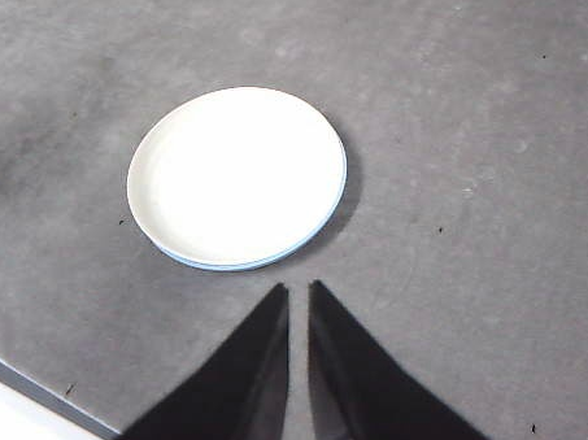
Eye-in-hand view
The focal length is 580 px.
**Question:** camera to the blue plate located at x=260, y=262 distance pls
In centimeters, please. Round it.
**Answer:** 49 cm

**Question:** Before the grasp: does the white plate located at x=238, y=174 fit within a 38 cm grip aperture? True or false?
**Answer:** true

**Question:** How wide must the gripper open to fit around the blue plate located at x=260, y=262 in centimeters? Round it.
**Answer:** 20 cm

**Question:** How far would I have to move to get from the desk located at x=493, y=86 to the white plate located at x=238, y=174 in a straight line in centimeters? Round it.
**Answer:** 27 cm

